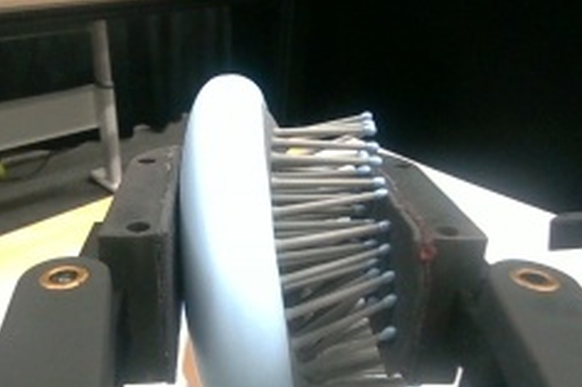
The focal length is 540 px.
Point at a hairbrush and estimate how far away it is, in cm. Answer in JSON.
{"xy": [250, 304], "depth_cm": 8.5}
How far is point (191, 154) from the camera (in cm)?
9.8
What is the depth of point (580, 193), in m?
1.156
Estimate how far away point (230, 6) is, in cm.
145.6
